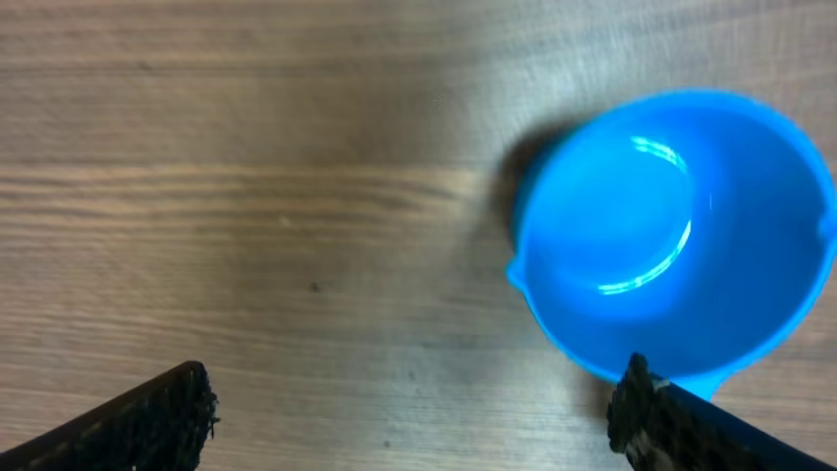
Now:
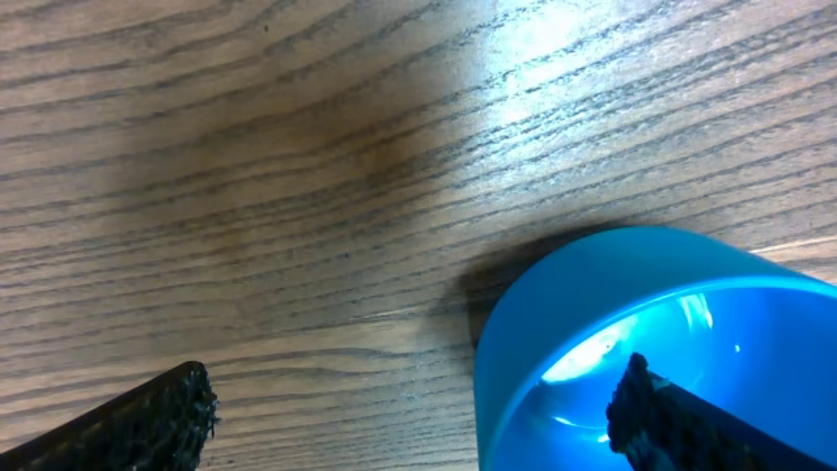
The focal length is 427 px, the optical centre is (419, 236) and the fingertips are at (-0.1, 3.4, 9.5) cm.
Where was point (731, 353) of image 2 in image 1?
[707, 212]
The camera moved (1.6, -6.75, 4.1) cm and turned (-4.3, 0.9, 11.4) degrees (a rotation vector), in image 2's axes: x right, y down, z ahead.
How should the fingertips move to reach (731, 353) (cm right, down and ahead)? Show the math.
Match in image 1: (707, 212)
Lens distortion: small
With the camera's turn undone = (707, 212) rotated by (4.3, -0.9, -11.4) degrees = (687, 124)
Disparity in y = 124 - 353 = -229 px
Pixels from centre = 124 - 236 = -112 px
Depth = (focal length * move down - pixels from centre * move ahead) / disparity = (427 * (-6.75) - (-112) * 4.1) / (-229) = (-2882.25 - (-459.2)) / (-229) = -2423.05 / (-229) = 10.6 cm
Right of the camera ≈ 7.9 cm
Down from the camera ≈ 3.0 cm
From the fingertips = (right, down, depth) - fingertips = (7.9, 3.0, 10.6) - (-0.1, 3.4, 9.5) = (8.0, -0.4, 1.1) cm
Between the fingers? no
